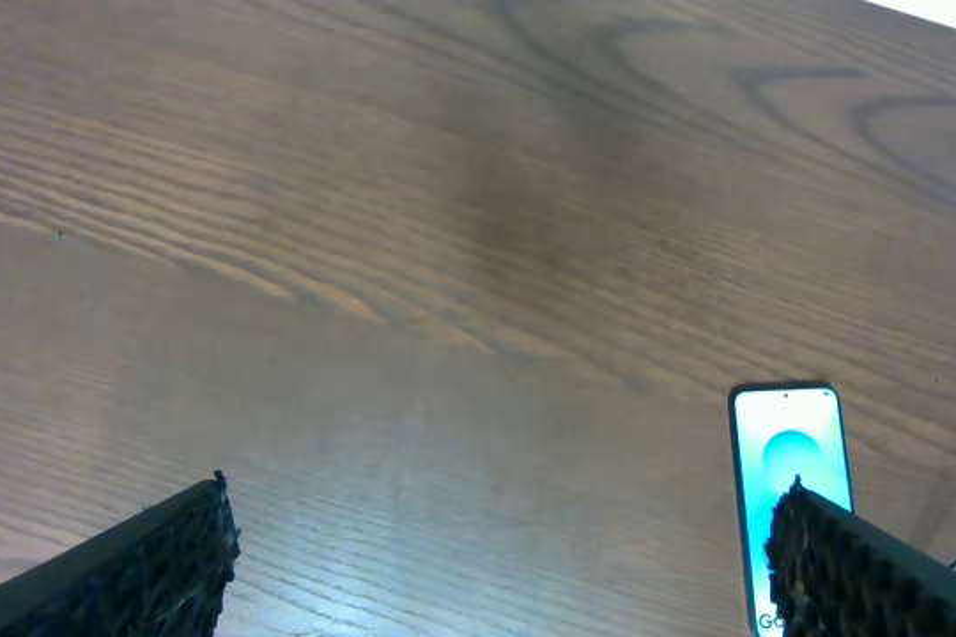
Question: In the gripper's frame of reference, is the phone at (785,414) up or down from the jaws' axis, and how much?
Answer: down by 152 mm

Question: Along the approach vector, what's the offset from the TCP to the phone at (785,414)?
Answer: about 243 mm

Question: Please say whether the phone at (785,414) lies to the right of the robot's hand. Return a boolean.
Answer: true

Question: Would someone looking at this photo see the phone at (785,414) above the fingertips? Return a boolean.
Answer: true

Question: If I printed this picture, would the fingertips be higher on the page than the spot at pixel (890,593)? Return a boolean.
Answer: true

